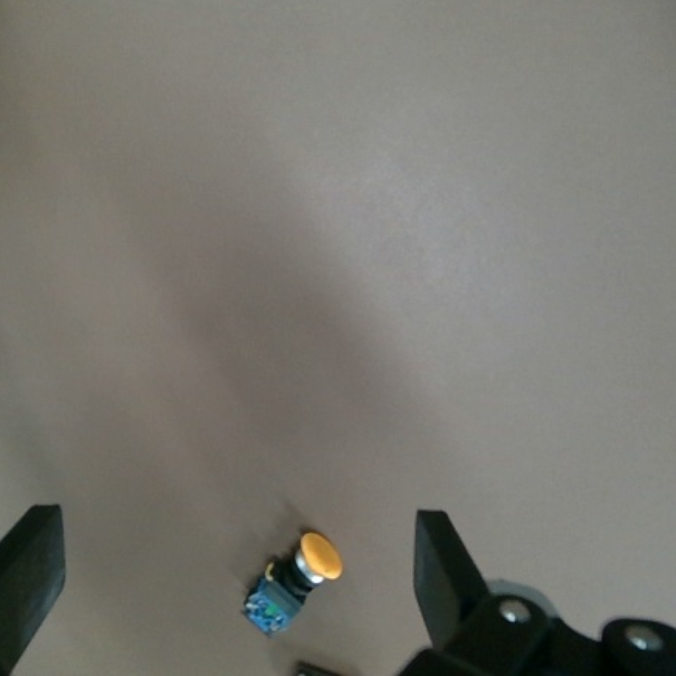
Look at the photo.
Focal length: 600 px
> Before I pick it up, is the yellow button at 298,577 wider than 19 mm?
Yes.
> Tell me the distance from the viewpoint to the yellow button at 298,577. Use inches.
17.9
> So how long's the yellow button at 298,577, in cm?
8.6
